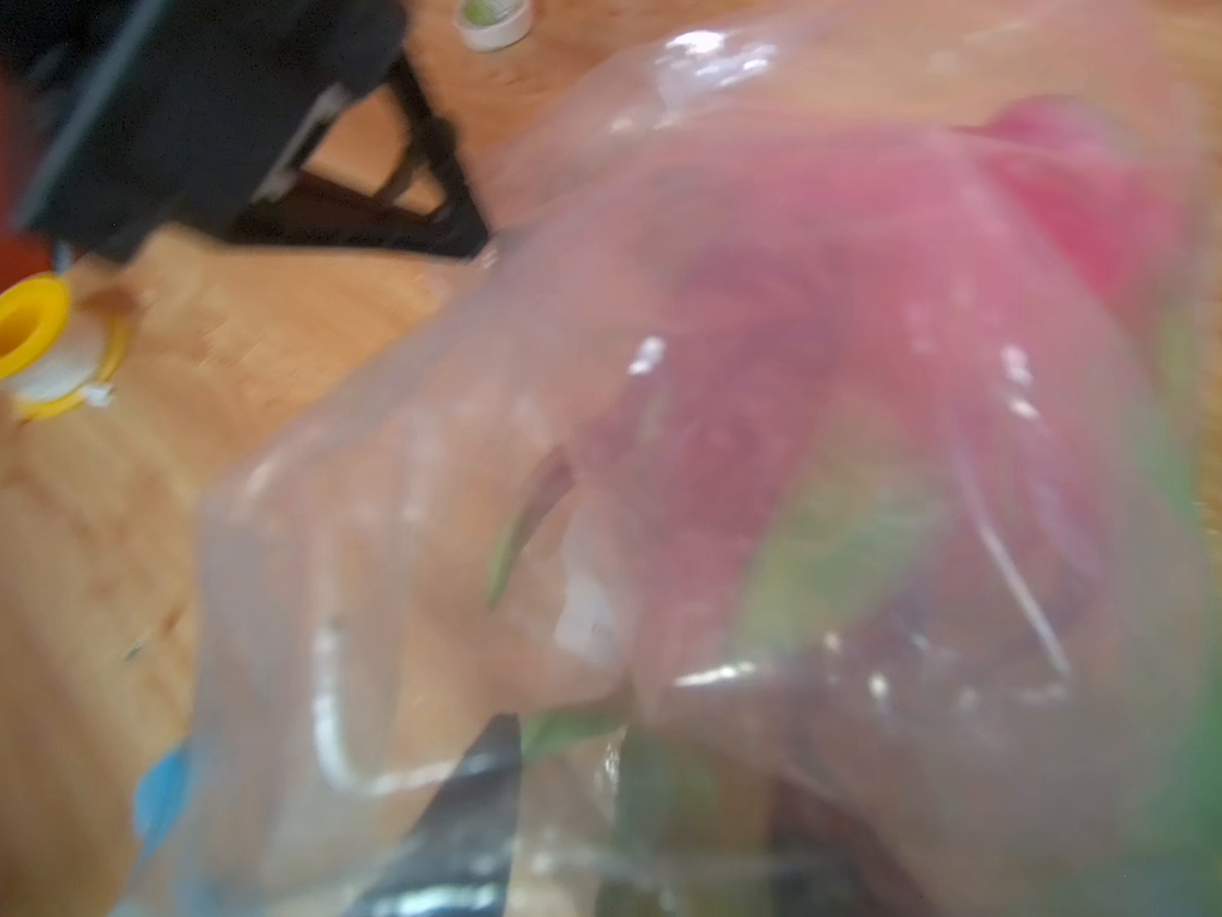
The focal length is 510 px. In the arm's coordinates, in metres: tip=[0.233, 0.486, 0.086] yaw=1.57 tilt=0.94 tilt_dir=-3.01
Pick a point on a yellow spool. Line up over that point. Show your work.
Yellow spool: pixel (43, 351)
Going straight down, the gripper lands at: (684, 733)
Gap right in the picture ≈ -0.284 m
Gap up in the picture ≈ 0.141 m
Picture right, in the arm's axes = (cos(yaw), sin(yaw)) = (cos(1.57), sin(1.57)) = (0.001, 1.000)
Picture up, in the arm's axes = (-sin(yaw), cos(yaw)) = (-1.000, 0.001)
Move = gap right × picture right + gap up × picture up = -0.284 × (0.001, 1.000) + 0.141 × (-1.000, 0.001) = (-0.141, -0.284) m
Target = tip + move = (0.233, 0.486) + (-0.141, -0.284) = (0.092, 0.202) m
Length of the move = √((-0.141)² + (-0.284)²) = 0.317 m
Lined up to begin with (within 0.02 m)? 0.317 ≥ 0.02, so no
